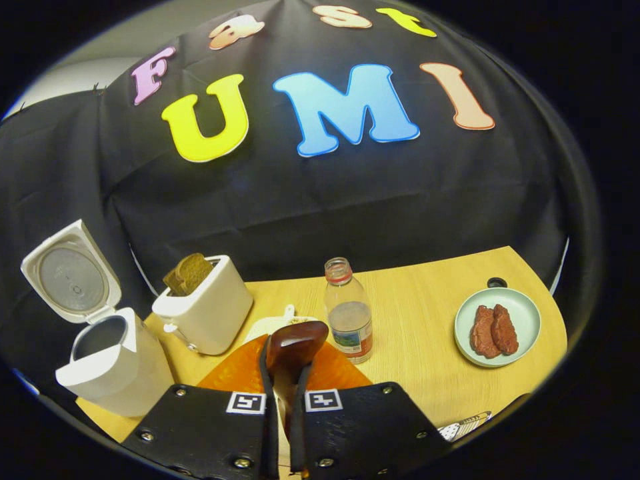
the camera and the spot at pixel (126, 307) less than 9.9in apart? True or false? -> False.
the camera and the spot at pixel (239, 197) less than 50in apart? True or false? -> True.
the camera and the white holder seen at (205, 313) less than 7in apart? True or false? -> False.
